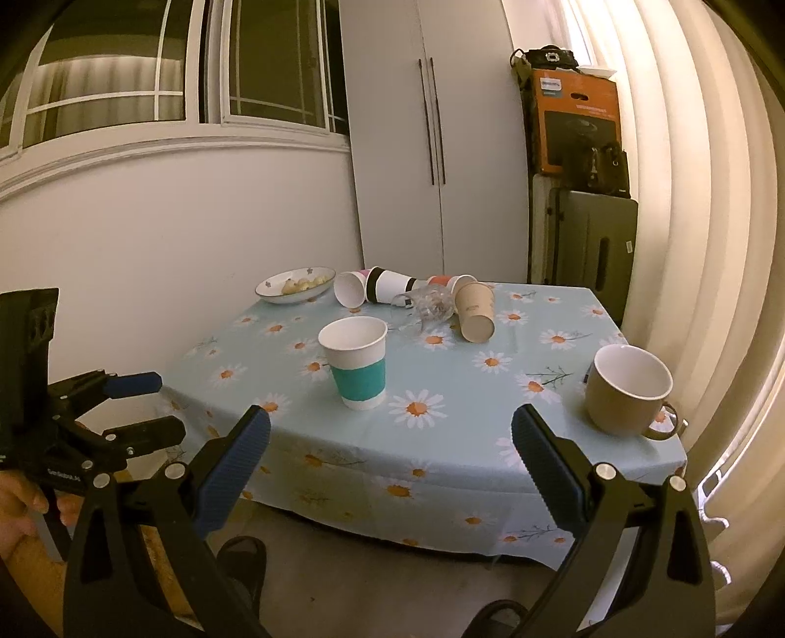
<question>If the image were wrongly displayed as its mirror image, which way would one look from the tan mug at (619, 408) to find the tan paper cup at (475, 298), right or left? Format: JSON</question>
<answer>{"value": "right"}</answer>
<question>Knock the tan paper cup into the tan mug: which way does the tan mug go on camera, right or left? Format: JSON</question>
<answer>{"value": "right"}</answer>
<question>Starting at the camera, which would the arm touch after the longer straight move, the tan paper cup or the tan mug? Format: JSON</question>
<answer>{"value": "the tan paper cup"}</answer>
